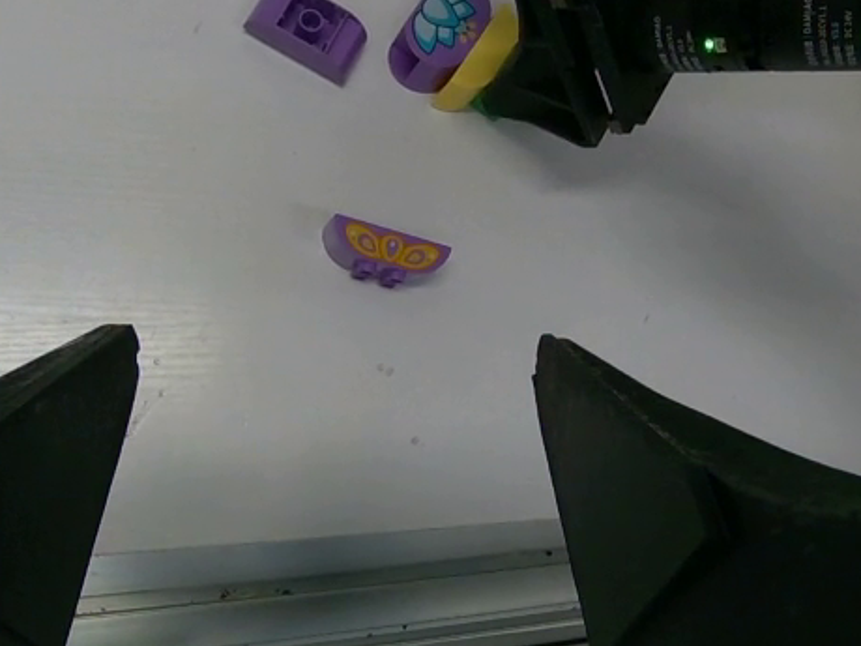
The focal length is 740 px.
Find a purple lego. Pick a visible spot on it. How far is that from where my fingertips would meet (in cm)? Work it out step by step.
Where the fingertips would meet: at (331, 347), depth: about 14.9 cm
Purple lego: at (296, 23), depth: about 39.6 cm
Ahead = object depth - fingertip depth = 39.6 - 14.9 = 24.7 cm
Right of the fingertips: about -2.9 cm
Down from the fingertips: about -14.7 cm
Straight-line distance = sqrt(ahead^2 + right^2 + down^2) = sqrt(24.7^2 + (-2.9)^2 + (-14.7)^2) = 28.9 cm
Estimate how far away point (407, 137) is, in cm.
41.9
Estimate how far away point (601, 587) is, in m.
0.107
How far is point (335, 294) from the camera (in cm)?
39.1
